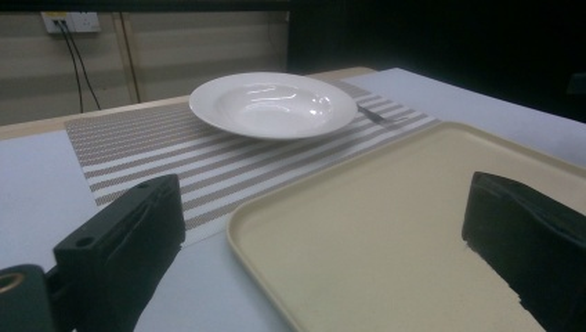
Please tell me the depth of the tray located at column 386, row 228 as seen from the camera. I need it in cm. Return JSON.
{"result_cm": 25.0}
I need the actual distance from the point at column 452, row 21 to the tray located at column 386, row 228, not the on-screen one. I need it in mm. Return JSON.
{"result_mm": 889}
